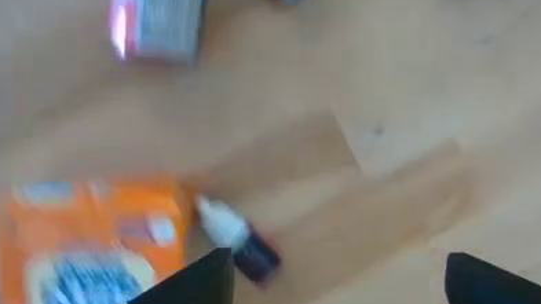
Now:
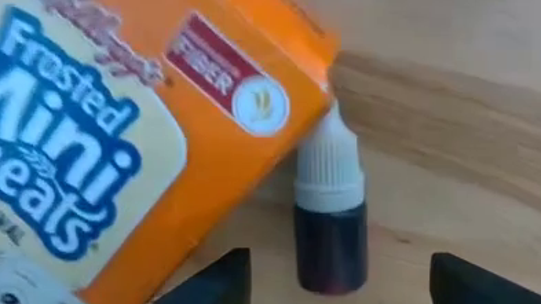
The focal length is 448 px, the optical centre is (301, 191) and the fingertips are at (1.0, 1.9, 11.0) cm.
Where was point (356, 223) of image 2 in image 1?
[253, 241]
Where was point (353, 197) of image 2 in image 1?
[243, 235]
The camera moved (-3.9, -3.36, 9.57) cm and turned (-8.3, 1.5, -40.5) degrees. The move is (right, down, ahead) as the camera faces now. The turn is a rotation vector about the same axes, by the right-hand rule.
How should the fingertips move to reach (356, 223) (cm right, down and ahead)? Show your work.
In image 1: (253, 241)
Lens distortion: small
Without the rotation = (253, 241) rotated by (8.3, -1.5, 40.5) degrees = (243, 134)
Shift in x = 243 − 356 = -113 px
Pixels from centre = 243 − 301 = -58 px
Depth = (focal length × move right − pixels from centre × move ahead) / shift = (448 × (-3.9) − (-58) × 9.57) / (-113) = (-1747.2 − (-555.06)) / (-113) = -1192.14 / (-113) = 10.5 cm
Right of the camera = (x − centre x) × depth / focal length = (356 − 301) × 10.5 / 448 = 1.3 cm
Down from the camera = (y − centre y) × depth / focal length = (223 − 191) × 10.5 / 448 = 0.8 cm
Offset = (right, down, depth) − fingertips = (1.3, 0.8, 10.5) − (1.0, 1.9, 11.0) = (0.3, -1.1, -0.5) cm
If I closed now, would that point be between the fingertips? maybe
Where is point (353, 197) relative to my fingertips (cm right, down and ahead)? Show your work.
In image 1: (243, 235)
Lens distortion: small
Without the rotation = (243, 235) rotated by (8.3, -1.5, 40.5) degrees = (239, 123)
Shift in x = 239 − 353 = -114 px
Pixels from centre = 239 − 301 = -62 px
Depth = (focal length × move right − pixels from centre × move ahead) / shift = (448 × (-3.9) − (-62) × 9.57) / (-114) = (-1747.2 − (-593.34)) / (-114) = -1153.86 / (-114) = 10.1 cm
Right of the camera = (x − centre x) × depth / focal length = (353 − 301) × 10.1 / 448 = 1.2 cm
Down from the camera = (y − centre y) × depth / focal length = (197 − 191) × 10.1 / 448 = 0.1 cm
Offset = (right, down, depth) − fingertips = (1.2, 0.1, 10.1) − (1.0, 1.9, 11.0) = (0.2, -1.8, -0.9) cm
If I closed now, would that point be between the fingertips? no
